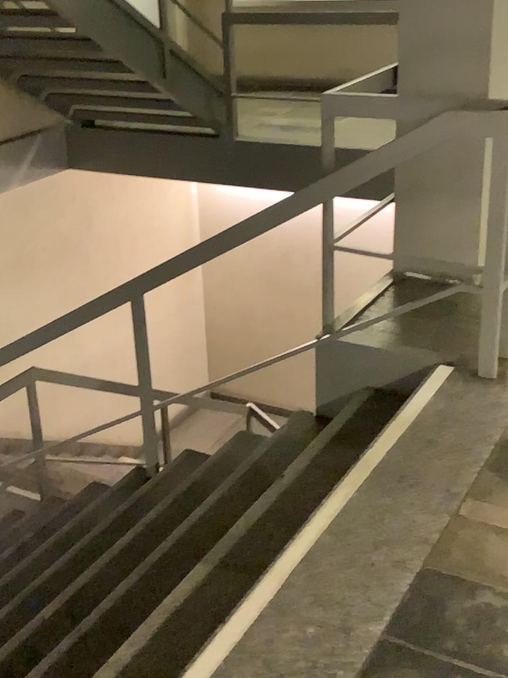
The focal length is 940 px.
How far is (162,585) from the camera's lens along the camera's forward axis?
2.71 m

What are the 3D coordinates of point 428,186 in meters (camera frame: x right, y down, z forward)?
(0.74, -0.65, 4.00)

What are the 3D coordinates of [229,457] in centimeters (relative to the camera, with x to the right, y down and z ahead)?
(-10, 45, 361)

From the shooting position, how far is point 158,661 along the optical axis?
2255 millimetres

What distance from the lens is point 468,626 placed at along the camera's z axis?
2136 mm

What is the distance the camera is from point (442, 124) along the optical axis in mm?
3075

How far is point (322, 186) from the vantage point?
3391mm

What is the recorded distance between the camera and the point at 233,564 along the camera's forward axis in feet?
8.63

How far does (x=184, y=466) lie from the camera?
12.5 ft

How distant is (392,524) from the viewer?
250 centimetres

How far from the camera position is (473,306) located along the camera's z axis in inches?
131

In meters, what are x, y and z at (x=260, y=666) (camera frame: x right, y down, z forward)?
(0.01, 0.70, 2.05)
